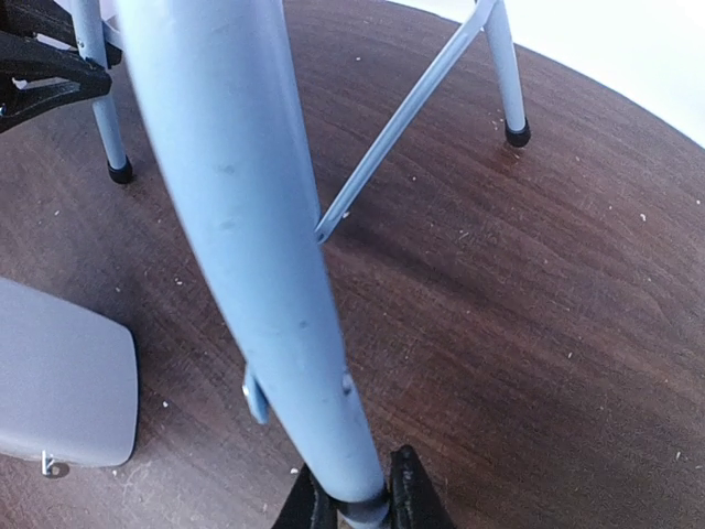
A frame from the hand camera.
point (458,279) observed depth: 20.9 cm
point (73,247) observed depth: 22.9 cm
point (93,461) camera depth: 14.1 cm
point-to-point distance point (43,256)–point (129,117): 15.3 cm
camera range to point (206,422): 17.5 cm
